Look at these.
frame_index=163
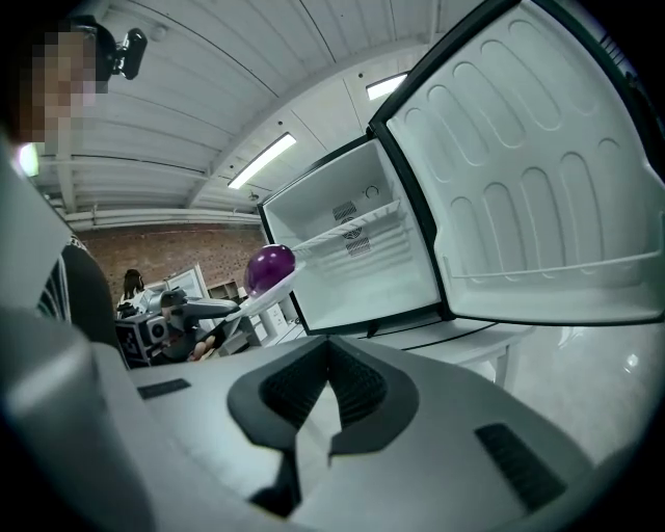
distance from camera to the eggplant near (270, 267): 6.0 inches
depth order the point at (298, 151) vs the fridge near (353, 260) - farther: the point at (298, 151)
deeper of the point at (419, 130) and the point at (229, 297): the point at (229, 297)
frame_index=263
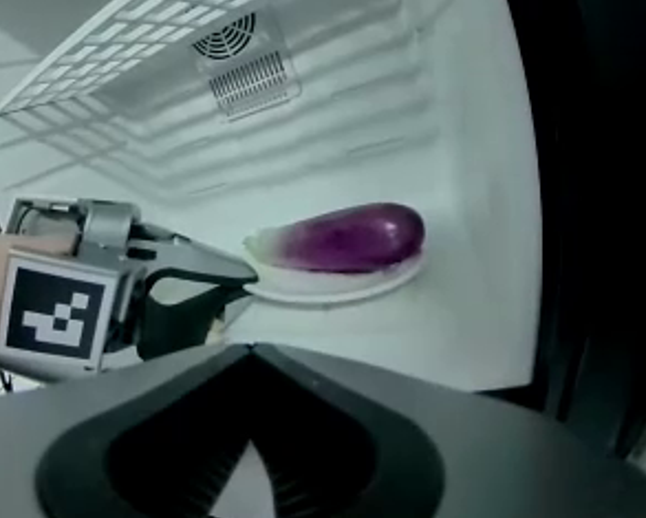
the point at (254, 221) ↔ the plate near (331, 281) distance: 6.7 inches
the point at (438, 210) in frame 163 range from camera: 9.3 inches
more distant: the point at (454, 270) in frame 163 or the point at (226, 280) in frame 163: the point at (226, 280) in frame 163
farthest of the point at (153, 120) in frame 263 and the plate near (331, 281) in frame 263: the point at (153, 120) in frame 263
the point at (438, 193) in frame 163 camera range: 8.9 inches
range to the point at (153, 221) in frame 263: 15.7 inches
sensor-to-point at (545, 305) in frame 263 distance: 5.6 inches
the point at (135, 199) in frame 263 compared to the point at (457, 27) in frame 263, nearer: the point at (457, 27) in frame 263
